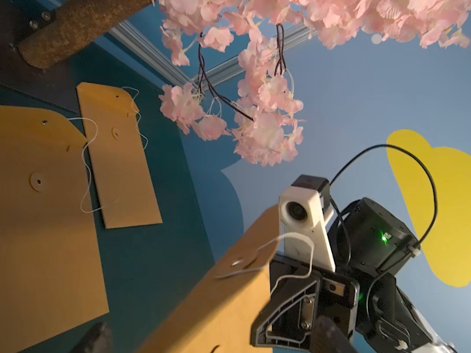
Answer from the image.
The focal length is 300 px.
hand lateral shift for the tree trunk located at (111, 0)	left by 12.3 centimeters
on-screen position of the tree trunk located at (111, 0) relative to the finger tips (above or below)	above
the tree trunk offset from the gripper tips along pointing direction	33.9 centimeters
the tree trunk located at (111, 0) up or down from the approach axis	up
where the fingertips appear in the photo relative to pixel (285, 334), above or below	above
